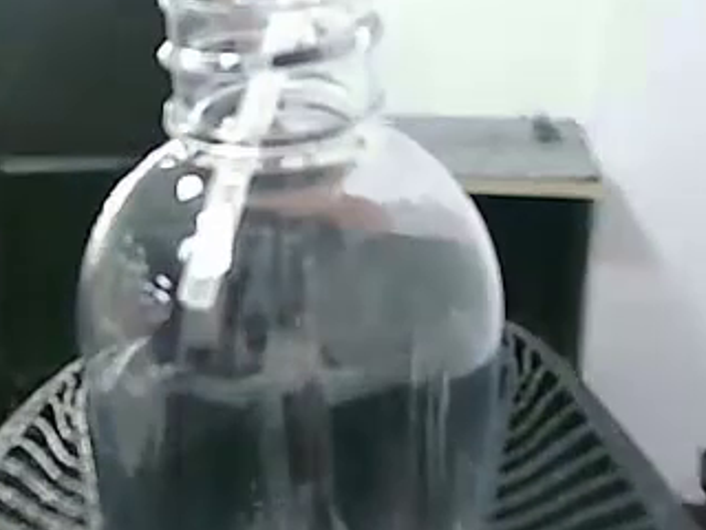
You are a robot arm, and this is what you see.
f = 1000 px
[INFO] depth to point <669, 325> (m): 1.613
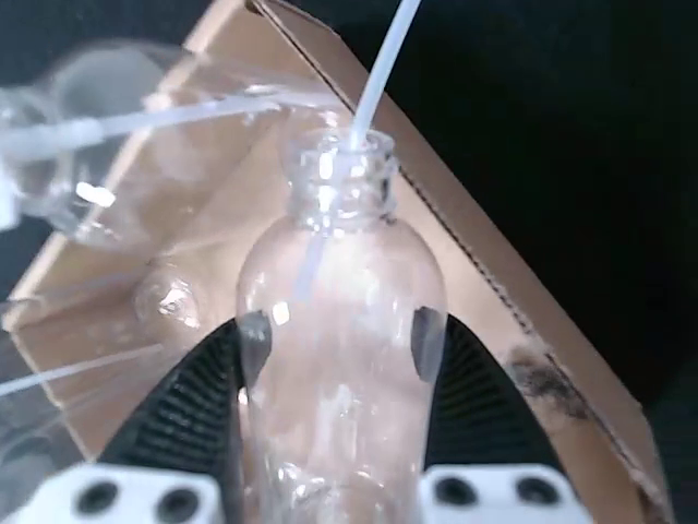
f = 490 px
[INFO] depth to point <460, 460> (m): 0.086
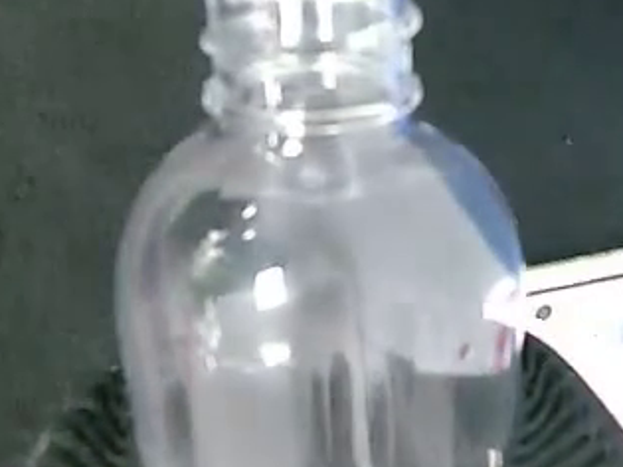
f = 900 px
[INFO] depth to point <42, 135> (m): 0.199
